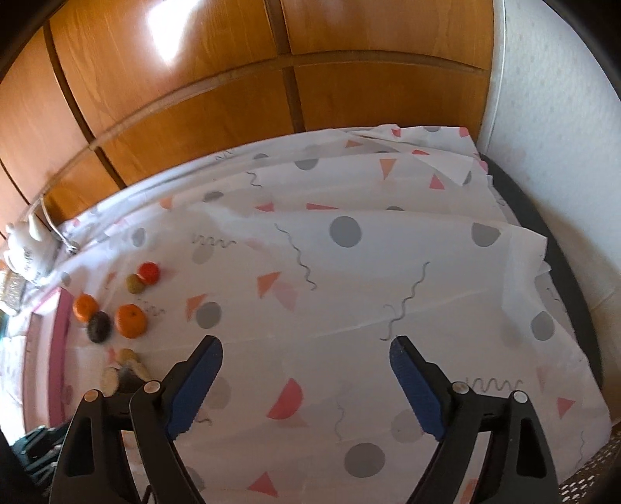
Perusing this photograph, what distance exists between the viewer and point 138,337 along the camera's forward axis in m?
0.220

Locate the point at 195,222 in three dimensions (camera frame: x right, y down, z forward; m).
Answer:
(-0.150, -0.066, 0.296)

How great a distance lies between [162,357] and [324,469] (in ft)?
0.616

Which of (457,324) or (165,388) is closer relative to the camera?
(165,388)

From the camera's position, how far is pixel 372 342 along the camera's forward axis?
7.36 inches

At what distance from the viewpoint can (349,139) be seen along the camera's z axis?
1.102 feet

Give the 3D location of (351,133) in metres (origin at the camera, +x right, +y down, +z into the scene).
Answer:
(0.073, -0.220, 0.335)

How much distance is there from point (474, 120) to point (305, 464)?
59.5 centimetres

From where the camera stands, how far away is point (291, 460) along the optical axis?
0.142 meters

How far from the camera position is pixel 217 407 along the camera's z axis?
0.568ft

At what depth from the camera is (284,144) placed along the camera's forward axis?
35.3 cm

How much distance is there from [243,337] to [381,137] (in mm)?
334

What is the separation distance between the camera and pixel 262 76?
265 mm

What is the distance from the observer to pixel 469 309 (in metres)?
0.182

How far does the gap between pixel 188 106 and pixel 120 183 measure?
234mm

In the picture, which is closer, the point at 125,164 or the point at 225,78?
the point at 225,78

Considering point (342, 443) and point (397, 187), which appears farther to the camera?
point (397, 187)

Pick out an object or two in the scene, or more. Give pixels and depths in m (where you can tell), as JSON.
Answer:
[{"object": "fruits", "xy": [131, 320], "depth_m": 0.204}, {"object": "white wall", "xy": [563, 155]}]
